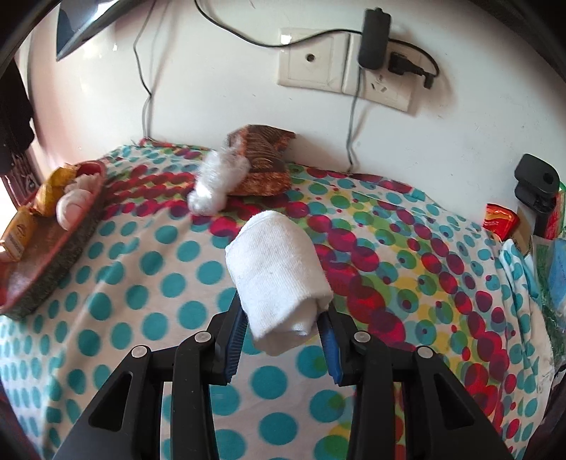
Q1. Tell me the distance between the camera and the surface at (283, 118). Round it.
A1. 27 centimetres from the camera.

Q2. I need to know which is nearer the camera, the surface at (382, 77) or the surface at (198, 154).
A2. The surface at (382, 77) is the nearer one.

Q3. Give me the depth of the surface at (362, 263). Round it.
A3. Around 19 centimetres.

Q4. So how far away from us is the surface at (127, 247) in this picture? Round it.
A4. Close to 17 centimetres.

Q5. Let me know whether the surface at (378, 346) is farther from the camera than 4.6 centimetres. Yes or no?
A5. yes

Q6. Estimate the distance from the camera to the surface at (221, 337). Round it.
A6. Maybe 8 centimetres.

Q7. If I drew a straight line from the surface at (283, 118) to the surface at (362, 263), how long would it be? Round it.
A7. Roughly 22 centimetres in a straight line.

